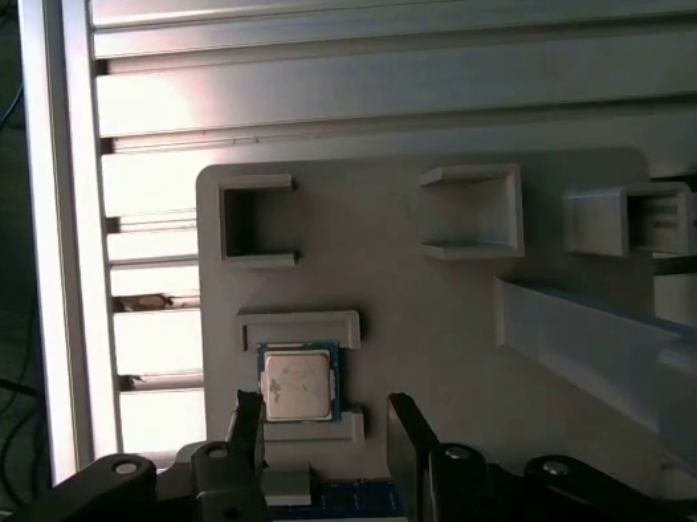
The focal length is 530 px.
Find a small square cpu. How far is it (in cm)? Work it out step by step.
Location: (298, 372)
Opposite edges: (260, 383), (338, 382)
Size in pixels = sqrt((338 - 260)**2 + (383 - 382)**2) = 78 px
True size ~ 3.6 cm
Distance from the camera = focal length * true size / size in pixels = 530 * 3.6 / 78 = 24.5 cm
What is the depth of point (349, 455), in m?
0.253
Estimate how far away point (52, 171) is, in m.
0.261
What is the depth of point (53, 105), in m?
0.261
